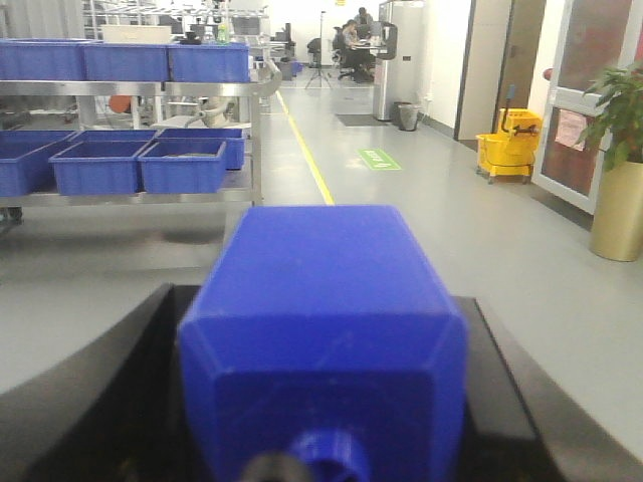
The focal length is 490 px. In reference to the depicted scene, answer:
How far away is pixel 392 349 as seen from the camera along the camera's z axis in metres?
0.070

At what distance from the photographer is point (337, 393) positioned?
69mm

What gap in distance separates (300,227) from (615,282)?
2664 millimetres

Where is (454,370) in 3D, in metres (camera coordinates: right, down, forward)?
(0.021, 0.022, 0.073)

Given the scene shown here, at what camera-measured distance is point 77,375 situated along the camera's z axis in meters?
0.077

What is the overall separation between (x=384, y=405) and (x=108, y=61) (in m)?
2.174

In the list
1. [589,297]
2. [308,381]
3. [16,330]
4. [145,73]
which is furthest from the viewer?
[589,297]

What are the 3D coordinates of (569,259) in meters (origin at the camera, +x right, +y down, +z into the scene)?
(1.343, 0.209, 2.584)

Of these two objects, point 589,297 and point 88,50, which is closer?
point 88,50

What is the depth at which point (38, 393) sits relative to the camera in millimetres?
72

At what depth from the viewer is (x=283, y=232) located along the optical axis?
4.12 inches

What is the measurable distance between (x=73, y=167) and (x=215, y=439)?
209.9 cm

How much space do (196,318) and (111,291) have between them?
2.254 m

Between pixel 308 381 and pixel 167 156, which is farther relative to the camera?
pixel 167 156

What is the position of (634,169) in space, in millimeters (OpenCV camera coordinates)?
(1558, -240, 2395)

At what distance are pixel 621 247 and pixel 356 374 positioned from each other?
9.566ft

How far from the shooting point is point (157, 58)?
188.3cm

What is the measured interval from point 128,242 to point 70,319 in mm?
714

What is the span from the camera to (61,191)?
2036mm

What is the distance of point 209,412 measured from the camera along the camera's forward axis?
7.1 cm

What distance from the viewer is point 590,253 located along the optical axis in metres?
2.665

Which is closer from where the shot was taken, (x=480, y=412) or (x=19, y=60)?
(x=480, y=412)

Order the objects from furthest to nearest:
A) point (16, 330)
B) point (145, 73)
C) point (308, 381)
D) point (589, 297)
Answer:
point (589, 297) > point (145, 73) > point (16, 330) > point (308, 381)
